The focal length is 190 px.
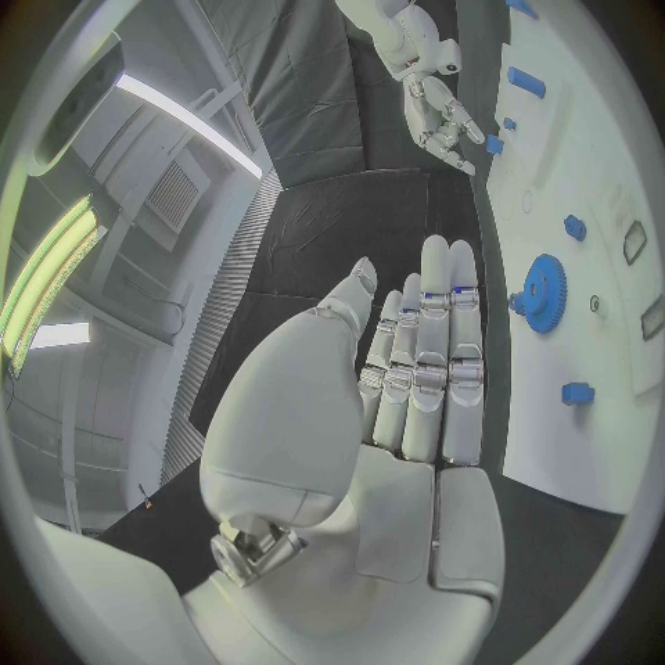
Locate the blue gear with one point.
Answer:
[543, 293]

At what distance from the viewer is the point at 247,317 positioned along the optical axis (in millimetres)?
1090

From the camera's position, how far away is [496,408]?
204 mm

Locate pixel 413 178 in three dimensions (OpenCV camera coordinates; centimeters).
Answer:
(47.3, -76.5, 94.1)

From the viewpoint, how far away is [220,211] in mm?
1647

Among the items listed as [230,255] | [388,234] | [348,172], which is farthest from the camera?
[230,255]

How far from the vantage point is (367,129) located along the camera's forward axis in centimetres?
91.7

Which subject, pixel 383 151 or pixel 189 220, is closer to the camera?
pixel 383 151

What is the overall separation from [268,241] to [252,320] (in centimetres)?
47.7

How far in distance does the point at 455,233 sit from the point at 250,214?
66.86 inches

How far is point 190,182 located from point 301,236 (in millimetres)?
1608

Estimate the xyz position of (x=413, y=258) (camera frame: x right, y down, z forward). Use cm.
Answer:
(35.7, -28.0, 79.6)

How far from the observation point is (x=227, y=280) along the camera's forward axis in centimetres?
137.7

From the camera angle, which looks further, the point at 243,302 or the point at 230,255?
the point at 230,255

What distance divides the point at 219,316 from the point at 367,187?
1.29 m

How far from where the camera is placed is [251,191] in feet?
5.60

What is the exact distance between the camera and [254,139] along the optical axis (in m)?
1.98

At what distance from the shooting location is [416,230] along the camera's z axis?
2.729 ft
